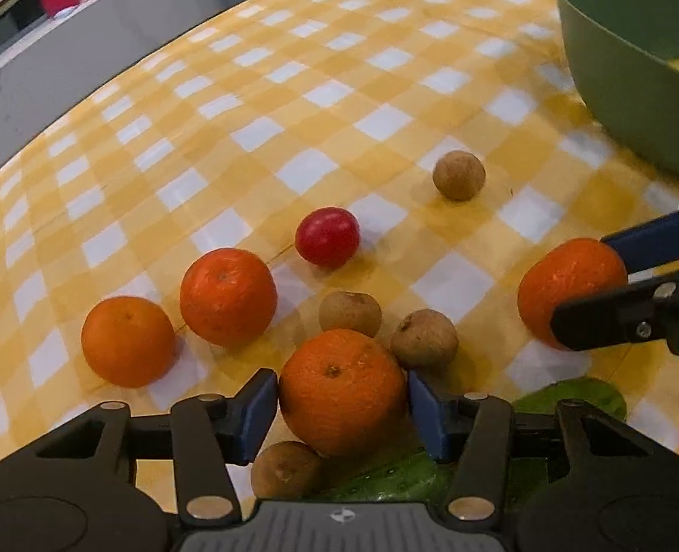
### Checking: how far is the surface at column 188, row 221 from my camera right now (centimeters)?
25.7 cm

### How far is the surface at column 416, row 216 away from the surface at column 12, row 243 (centimeters)?
30.2 cm

### is the surface at column 601, row 241 closer than 9 cm to the camera
Reply YES or NO.
NO

### How far away does the surface at column 97, row 298 sit from the point where this was shot (centimeters)?
23.4 cm

### I need to know: is the surface at column 98, row 425 over 4 cm from the camera? Reply YES or NO.
YES

### How far back from the lens is the surface at column 299, row 138 (centimeters)?
28.0 cm

